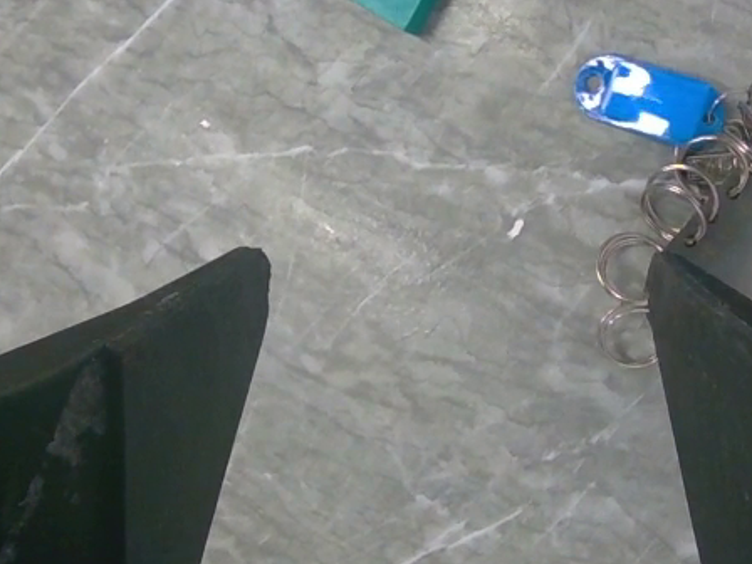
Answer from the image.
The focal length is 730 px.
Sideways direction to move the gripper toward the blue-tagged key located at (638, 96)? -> right
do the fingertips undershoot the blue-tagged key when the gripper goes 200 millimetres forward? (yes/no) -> no
